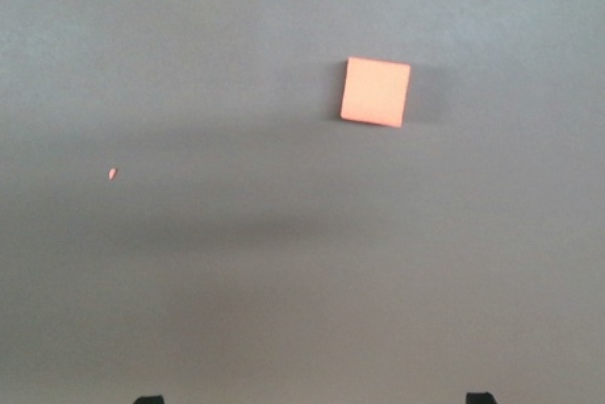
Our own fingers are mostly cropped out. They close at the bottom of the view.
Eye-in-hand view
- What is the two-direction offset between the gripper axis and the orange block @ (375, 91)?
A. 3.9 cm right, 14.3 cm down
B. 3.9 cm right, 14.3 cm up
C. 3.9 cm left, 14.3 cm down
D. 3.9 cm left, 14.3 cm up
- B
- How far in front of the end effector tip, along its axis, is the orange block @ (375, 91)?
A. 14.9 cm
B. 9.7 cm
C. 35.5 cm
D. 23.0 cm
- C
